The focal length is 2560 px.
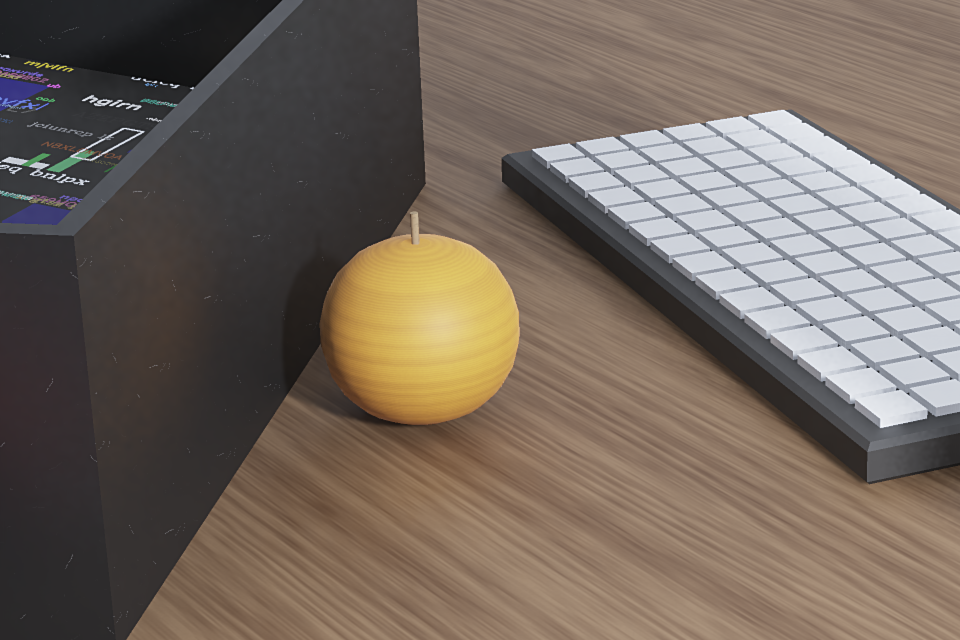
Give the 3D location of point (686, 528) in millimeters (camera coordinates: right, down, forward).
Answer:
(60, 61, 744)

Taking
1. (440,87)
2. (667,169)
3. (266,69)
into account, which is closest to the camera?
(266,69)

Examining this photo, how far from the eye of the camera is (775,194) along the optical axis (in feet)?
3.13

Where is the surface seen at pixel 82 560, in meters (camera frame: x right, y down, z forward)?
(-0.105, 0.064, 0.679)

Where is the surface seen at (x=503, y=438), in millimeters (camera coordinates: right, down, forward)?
(7, 37, 805)

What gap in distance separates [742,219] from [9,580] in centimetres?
34.7

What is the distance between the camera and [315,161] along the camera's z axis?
86.5 centimetres

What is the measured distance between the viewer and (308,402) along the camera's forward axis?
836mm

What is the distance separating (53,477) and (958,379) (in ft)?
0.95

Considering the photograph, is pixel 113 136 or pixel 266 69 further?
pixel 113 136

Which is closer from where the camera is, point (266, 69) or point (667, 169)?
point (266, 69)

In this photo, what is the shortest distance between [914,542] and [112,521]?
227 mm

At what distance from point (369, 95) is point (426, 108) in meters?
0.19

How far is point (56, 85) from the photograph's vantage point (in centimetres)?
95.4

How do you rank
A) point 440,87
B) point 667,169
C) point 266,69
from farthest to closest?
point 440,87 > point 667,169 > point 266,69

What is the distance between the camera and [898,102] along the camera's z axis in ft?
3.63

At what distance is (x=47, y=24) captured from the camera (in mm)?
1030

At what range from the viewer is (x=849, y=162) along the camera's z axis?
0.98 meters

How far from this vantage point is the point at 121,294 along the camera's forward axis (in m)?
0.68

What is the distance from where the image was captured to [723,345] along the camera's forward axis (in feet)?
2.77

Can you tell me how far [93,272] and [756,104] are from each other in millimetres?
510

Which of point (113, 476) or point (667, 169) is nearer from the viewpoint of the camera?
point (113, 476)

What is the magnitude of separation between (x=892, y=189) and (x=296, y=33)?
0.25m
